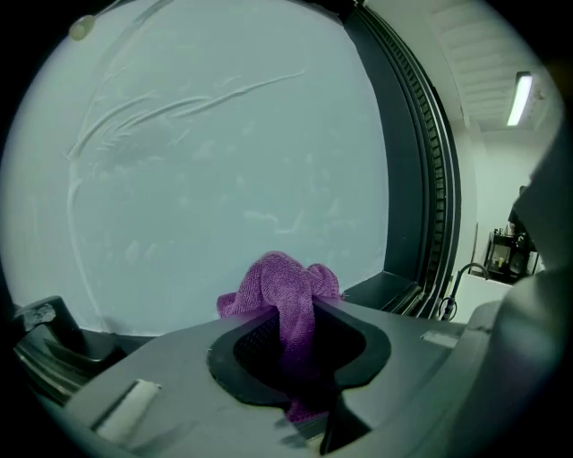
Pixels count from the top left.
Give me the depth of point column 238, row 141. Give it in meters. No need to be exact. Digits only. 0.09
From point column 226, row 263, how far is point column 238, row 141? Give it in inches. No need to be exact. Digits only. 4
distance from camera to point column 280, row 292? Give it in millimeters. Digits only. 95
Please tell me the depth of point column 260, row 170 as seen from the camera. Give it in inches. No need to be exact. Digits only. 4
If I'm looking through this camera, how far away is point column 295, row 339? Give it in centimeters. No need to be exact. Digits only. 8
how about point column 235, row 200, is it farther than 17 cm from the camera nope
